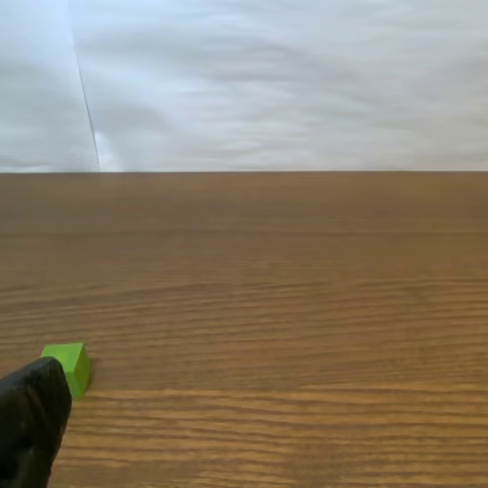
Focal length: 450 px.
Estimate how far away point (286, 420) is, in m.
0.288
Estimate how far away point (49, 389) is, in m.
0.091
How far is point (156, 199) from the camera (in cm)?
54.9
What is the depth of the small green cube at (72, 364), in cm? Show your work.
Physical span ≈ 3.4 cm
Opposite edges: (57, 344), (87, 383)
Span in the image = √((87 - 57)² + (383 - 344)²) = 49 px
Distance = focal length × physical span / span in the image = 450 × 3.4 / 49 = 31.2 cm
